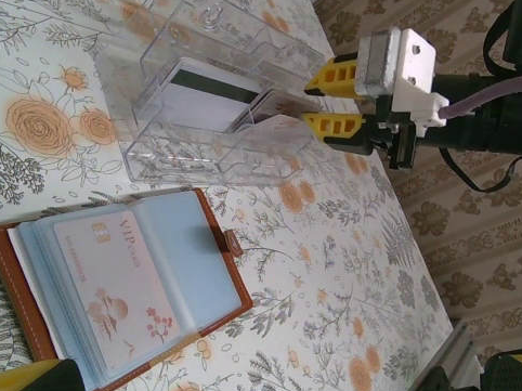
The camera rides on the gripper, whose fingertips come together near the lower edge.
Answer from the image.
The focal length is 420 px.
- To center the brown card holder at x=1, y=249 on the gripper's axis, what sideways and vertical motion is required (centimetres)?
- Go 14.1cm left and 3.2cm down.
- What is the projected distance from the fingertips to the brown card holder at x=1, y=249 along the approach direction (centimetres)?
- 11.3cm.
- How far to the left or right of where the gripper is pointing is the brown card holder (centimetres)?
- It comes to 14.1cm left.
